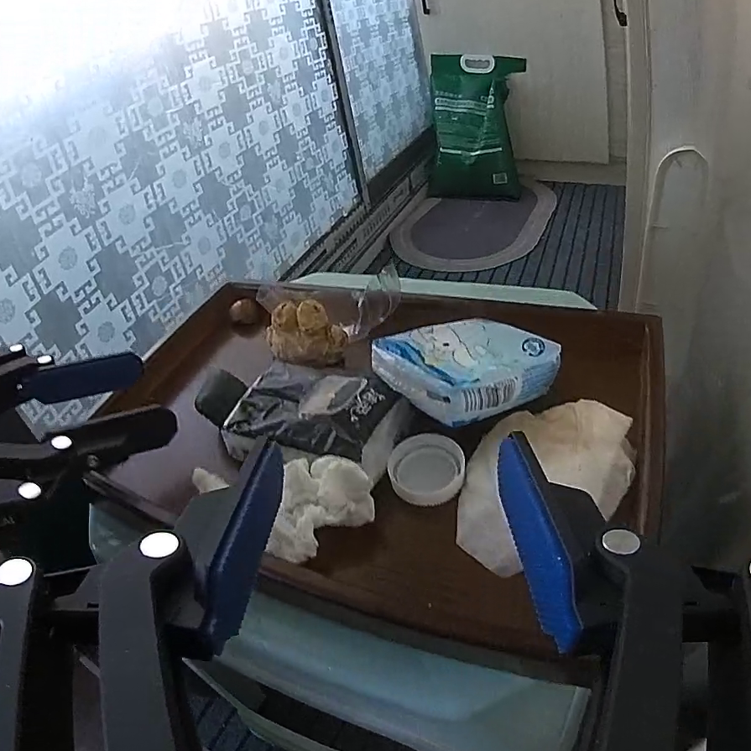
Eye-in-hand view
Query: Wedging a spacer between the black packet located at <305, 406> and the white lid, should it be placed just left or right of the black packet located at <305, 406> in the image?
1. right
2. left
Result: 1. right
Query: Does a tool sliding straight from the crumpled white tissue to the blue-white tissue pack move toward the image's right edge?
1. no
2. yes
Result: 2. yes
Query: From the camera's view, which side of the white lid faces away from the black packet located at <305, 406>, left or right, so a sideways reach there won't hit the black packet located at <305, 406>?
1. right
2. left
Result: 1. right
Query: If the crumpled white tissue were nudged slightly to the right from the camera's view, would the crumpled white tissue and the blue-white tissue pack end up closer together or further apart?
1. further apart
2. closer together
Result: 2. closer together
